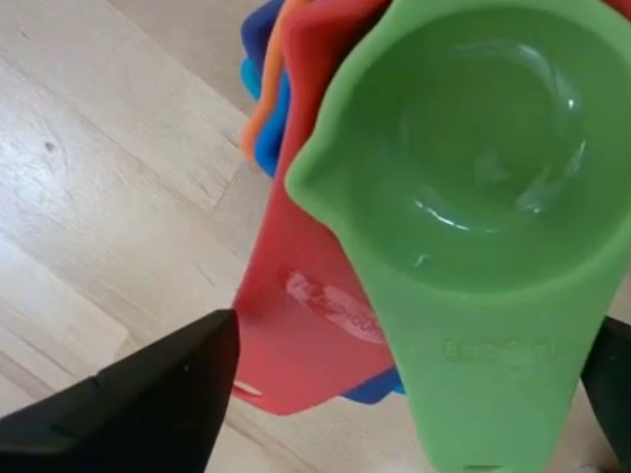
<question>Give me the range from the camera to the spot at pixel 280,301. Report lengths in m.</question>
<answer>approx. 0.097 metres</answer>
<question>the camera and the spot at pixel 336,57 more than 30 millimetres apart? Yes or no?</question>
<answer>yes</answer>
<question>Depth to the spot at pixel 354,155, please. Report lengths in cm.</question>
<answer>approx. 7.1 centimetres</answer>
